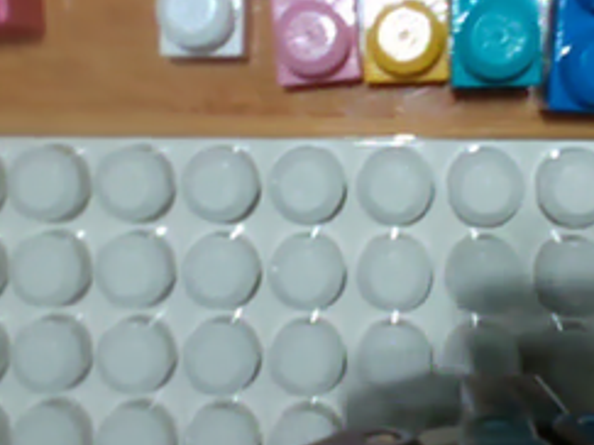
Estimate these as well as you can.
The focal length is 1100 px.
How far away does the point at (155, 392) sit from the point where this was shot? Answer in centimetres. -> Roughly 41.8 centimetres from the viewpoint.
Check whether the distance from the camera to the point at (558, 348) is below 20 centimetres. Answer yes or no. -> no
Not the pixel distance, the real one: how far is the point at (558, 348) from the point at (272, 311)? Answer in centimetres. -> About 10.4 centimetres, straight-line.
